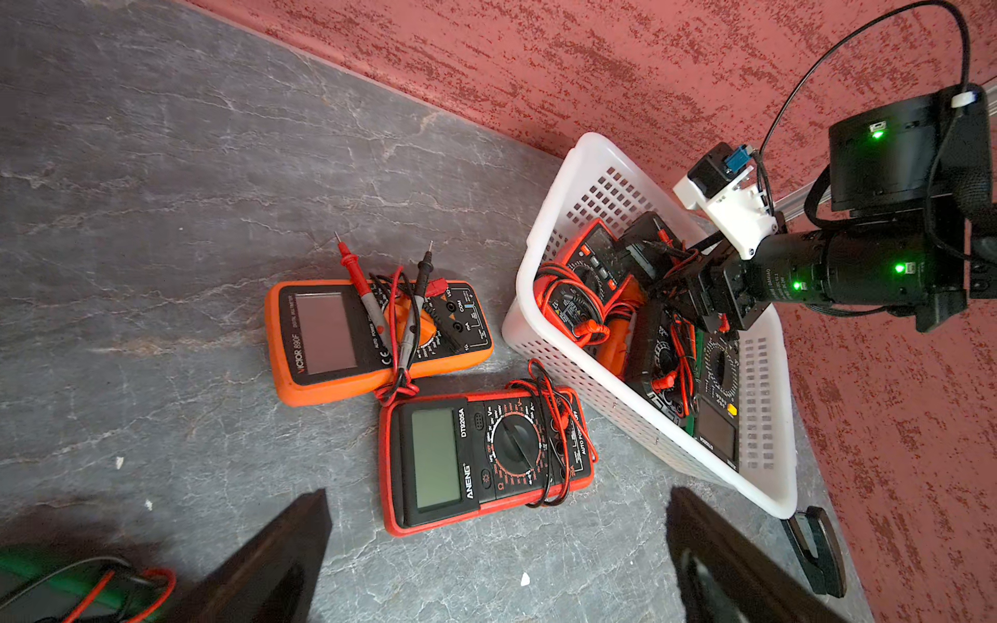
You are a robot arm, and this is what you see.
Input: Looking at the image, does the orange multimeter @ 330,357 sit to the right of the end effector? Yes or no?
Output: no
Input: Looking at the image, does the white basket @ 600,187 sit to the right of the end effector? Yes or no?
Output: yes
Input: Looking at the image, does the red multimeter @ 469,450 sit to the right of the end effector? Yes or no?
Output: no
Input: Please report the distance between the lens and the white basket. I need it in cm. Number only.
Output: 42
